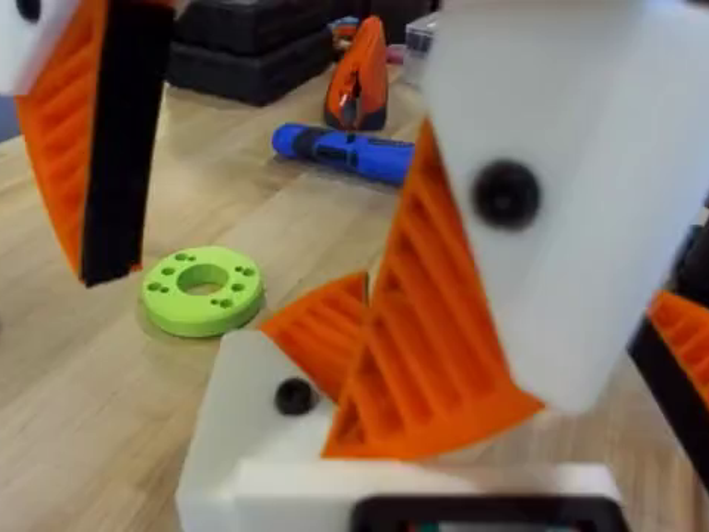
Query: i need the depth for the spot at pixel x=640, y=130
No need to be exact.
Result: 3 inches
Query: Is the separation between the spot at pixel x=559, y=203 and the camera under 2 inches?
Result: no
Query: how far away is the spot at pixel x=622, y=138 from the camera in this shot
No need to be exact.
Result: 3 inches
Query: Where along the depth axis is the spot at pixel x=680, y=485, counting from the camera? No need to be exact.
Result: 12 inches
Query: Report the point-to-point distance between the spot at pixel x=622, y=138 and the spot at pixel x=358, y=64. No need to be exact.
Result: 25 inches
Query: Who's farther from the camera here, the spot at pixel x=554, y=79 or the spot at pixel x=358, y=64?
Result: the spot at pixel x=358, y=64
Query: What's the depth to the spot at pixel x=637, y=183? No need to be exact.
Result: 3 inches
